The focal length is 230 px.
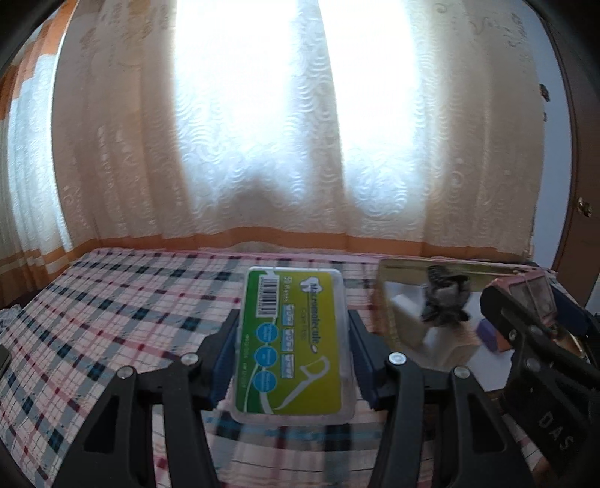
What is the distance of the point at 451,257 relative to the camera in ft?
1.225

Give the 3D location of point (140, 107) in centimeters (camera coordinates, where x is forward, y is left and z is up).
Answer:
(27.4, 27.0, 26.4)

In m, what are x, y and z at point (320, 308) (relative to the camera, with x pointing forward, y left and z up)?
(0.105, -0.013, -0.024)

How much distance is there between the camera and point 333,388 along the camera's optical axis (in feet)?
0.268

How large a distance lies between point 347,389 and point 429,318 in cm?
13.4

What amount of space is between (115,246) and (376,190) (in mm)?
583

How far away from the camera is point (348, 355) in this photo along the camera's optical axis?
9.2 cm

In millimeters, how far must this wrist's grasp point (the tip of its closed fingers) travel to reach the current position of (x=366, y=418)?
111

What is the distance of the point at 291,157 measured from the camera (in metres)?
0.328

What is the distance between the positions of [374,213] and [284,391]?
0.332m

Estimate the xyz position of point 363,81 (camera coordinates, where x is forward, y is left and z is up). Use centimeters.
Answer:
(25.2, -10.3, 25.6)

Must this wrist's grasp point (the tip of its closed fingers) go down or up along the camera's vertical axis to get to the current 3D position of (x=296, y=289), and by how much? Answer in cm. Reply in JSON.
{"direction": "up", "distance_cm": 1.9}

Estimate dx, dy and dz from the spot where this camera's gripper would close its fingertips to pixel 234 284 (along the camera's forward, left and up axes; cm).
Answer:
(18.9, 8.3, -0.5)

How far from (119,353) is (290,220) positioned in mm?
324

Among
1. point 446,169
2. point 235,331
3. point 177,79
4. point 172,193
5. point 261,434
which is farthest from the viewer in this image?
point 172,193

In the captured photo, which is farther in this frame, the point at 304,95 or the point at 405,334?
the point at 304,95

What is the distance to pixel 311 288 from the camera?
11.2 cm

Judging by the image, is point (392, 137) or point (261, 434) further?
point (392, 137)

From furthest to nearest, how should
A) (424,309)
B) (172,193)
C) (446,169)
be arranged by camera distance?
(172,193) > (446,169) > (424,309)

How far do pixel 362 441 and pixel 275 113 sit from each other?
411 millimetres

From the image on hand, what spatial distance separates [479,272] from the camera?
0.254 meters

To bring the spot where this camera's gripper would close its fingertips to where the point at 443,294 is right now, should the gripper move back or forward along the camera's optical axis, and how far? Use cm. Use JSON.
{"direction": "forward", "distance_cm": 2.1}

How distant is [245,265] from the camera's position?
36.6 cm

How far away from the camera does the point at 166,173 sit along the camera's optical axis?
1.116 ft

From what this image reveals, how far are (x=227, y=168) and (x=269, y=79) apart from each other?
0.550ft

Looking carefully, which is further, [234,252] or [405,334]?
[234,252]

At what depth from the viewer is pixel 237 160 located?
365mm
